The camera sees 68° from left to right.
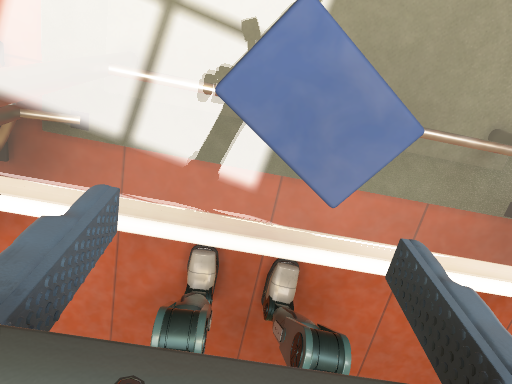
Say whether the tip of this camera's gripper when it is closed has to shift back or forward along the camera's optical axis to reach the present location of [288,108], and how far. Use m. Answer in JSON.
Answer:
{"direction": "forward", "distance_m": 0.115}

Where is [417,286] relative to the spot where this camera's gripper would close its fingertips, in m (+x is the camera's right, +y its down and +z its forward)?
(0.055, 0.016, -0.018)

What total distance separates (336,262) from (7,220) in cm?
114.7

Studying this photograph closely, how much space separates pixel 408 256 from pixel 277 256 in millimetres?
205

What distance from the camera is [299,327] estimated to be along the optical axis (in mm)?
784

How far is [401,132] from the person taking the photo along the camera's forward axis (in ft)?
0.899

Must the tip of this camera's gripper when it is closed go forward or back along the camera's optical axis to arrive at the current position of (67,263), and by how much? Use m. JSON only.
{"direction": "back", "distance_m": 0.047}

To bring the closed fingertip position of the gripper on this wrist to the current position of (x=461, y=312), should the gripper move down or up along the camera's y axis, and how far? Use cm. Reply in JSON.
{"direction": "down", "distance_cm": 1.8}

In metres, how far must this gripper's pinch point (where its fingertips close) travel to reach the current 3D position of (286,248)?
0.192

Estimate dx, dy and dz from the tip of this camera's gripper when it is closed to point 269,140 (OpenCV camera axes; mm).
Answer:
(8, -55, 123)

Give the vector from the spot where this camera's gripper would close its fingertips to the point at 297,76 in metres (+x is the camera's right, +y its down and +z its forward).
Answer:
(0.027, -0.096, 0.107)

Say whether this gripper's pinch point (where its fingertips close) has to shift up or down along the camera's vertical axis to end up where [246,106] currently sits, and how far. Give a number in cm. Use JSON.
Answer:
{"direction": "up", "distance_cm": 7.7}

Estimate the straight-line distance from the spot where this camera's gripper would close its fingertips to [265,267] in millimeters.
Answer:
1089

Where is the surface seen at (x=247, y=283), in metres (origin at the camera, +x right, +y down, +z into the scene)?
(-0.028, 0.299, 1.240)

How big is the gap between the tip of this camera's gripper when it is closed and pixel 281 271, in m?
1.044

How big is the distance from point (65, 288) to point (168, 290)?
3.949 ft

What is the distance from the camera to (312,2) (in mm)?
241

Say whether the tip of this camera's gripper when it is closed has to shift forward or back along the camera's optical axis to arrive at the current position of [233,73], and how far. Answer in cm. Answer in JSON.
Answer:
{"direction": "forward", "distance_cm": 10.6}

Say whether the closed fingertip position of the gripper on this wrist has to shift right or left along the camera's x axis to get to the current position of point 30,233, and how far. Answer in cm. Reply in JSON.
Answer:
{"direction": "left", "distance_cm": 6.3}

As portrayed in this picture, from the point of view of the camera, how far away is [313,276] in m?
1.233
